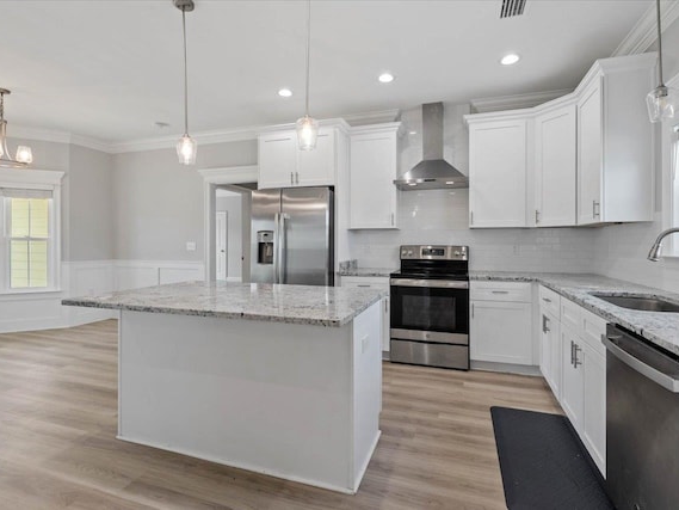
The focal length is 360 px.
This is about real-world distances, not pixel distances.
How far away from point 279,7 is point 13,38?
2171mm

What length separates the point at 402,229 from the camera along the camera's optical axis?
14.1ft

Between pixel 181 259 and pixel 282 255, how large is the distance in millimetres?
2322

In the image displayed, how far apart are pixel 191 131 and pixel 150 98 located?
1.16m

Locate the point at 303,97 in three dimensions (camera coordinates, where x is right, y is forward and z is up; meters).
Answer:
(-0.38, 3.93, 1.69)

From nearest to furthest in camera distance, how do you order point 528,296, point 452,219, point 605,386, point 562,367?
point 605,386 < point 562,367 < point 528,296 < point 452,219

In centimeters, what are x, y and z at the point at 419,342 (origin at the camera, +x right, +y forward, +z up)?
(80, 363, -87)

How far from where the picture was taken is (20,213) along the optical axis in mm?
5235

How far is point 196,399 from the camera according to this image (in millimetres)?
2139

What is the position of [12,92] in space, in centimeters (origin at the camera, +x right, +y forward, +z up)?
(-342, 394, 170)

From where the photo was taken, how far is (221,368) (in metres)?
2.07

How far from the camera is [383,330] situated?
12.3ft

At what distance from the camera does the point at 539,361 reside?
10.5ft

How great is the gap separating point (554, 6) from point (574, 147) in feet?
3.85

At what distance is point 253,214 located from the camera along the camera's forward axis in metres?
4.15

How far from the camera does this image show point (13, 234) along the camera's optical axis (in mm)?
5178

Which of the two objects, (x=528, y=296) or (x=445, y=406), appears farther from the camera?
(x=528, y=296)

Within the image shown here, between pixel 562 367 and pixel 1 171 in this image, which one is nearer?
pixel 562 367

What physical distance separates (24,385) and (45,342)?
1653 mm

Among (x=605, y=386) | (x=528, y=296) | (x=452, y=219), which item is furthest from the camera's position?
(x=452, y=219)

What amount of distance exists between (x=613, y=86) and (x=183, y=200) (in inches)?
205

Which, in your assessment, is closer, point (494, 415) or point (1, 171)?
point (494, 415)

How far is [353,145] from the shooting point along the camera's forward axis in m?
4.10
